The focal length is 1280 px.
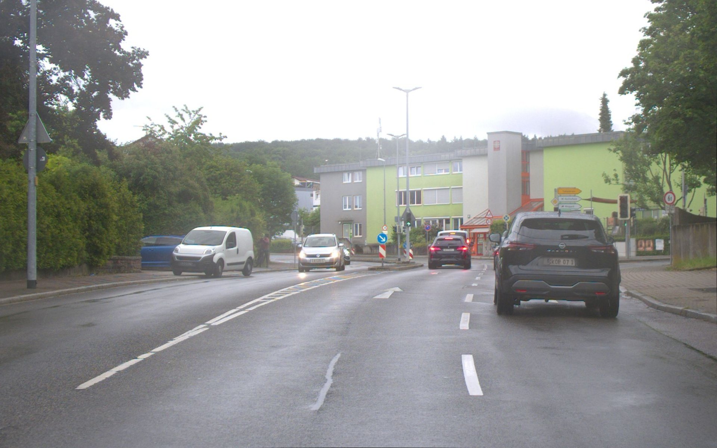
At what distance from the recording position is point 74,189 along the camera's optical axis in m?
35.9

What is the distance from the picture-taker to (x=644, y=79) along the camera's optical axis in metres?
49.1

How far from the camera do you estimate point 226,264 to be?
4271 cm

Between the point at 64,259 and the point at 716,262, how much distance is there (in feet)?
61.4

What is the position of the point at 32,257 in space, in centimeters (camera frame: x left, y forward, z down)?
(814, 3221, 94)

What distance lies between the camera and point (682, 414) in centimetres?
970

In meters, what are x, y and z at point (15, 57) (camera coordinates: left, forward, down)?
(9.06, 34.00, -4.28)

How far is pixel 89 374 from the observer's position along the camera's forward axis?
38.7ft

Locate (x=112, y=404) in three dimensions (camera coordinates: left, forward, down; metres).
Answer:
(1.87, 9.84, 1.41)

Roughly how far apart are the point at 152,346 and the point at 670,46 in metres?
38.7

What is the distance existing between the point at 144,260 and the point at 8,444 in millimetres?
36133

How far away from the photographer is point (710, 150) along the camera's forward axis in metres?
49.6

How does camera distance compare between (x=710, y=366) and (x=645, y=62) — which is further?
(x=645, y=62)

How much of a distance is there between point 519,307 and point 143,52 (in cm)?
2050

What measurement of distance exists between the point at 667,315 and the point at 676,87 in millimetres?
29165

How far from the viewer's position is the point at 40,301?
24.5 metres

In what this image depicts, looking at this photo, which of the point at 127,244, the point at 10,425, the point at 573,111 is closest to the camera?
the point at 10,425

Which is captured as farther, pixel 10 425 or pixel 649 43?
pixel 649 43

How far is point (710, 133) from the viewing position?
50.5 metres

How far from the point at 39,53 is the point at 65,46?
60.2 inches

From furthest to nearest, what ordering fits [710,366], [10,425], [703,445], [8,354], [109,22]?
[109,22] → [8,354] → [710,366] → [10,425] → [703,445]

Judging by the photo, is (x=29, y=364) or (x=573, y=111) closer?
(x=29, y=364)

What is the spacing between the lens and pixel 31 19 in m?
34.9
